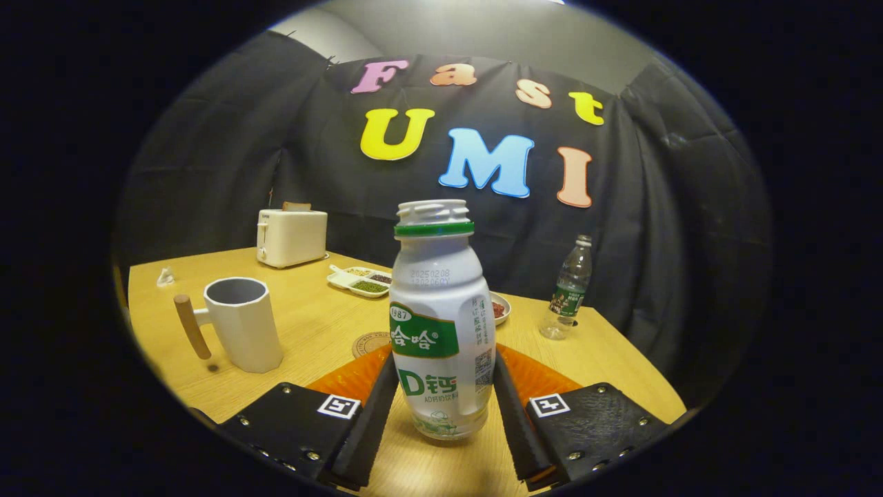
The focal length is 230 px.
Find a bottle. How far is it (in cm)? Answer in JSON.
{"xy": [443, 330], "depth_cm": 8.9}
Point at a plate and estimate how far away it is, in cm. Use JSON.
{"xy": [498, 299], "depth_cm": 52.6}
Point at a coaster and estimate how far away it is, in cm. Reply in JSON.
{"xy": [369, 342], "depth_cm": 28.1}
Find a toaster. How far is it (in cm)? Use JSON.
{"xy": [290, 228], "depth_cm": 57.7}
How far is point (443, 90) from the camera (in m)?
0.820
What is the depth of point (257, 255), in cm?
52.5
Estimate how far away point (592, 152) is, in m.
0.741
